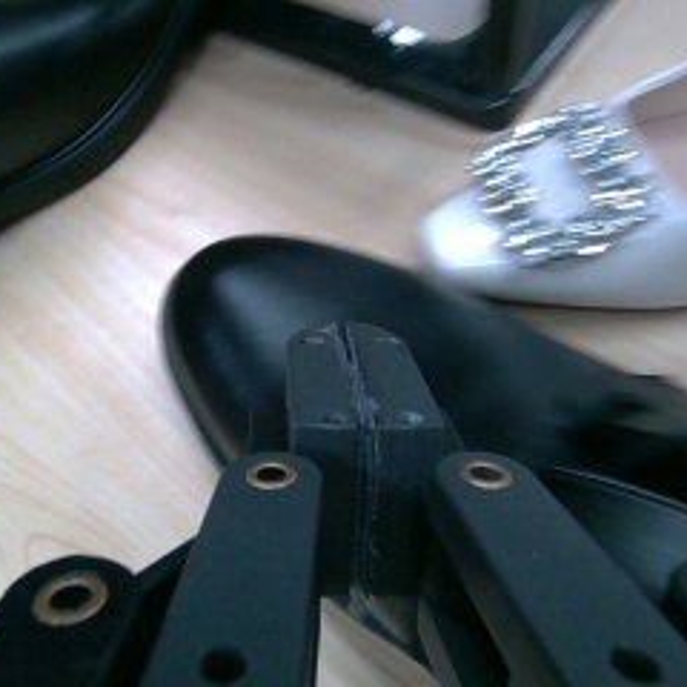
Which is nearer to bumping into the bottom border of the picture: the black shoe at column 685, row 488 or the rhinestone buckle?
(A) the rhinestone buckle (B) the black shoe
(B)
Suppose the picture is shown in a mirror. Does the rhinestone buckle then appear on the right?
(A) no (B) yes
(A)
